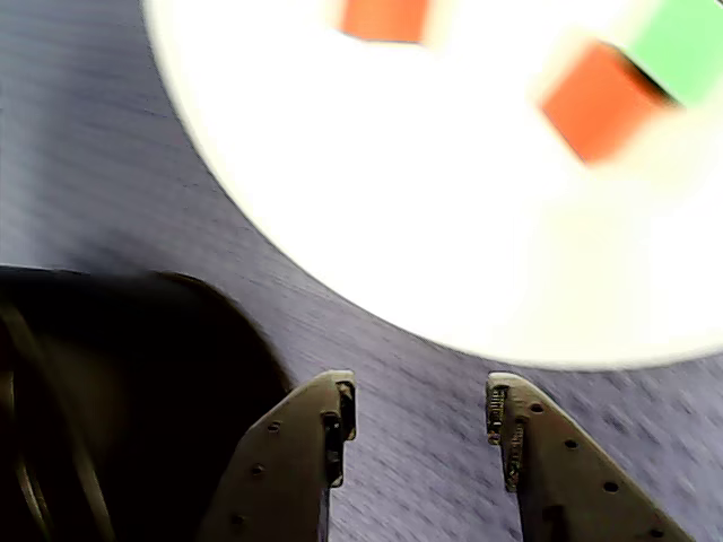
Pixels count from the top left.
[request] Camera-to-spot at pixel column 537, row 75 range?
[A] 6.3 inches
[B] 3.1 inches
[reply] [A]
[request] distance from camera to the spot at pixel column 523, row 114?
[A] 4.0 inches
[B] 6.4 inches
[reply] [B]
[request] Depth of the spot at pixel column 503, row 62 from the viewer?
[A] 6.5 inches
[B] 3.7 inches
[reply] [A]
[request] How far into the scene is the spot at pixel column 603, row 24, counting from the camera?
[A] 11.4 inches
[B] 5.7 inches
[reply] [B]
[request] Determine whether the spot at pixel column 503, row 38 is positioned at a distance of less than 10 inches from the camera.
[A] Yes
[B] No
[reply] [A]
[request] I need to know: is the spot at pixel column 515, row 117 over 3.2 inches from the camera?
[A] Yes
[B] No
[reply] [A]
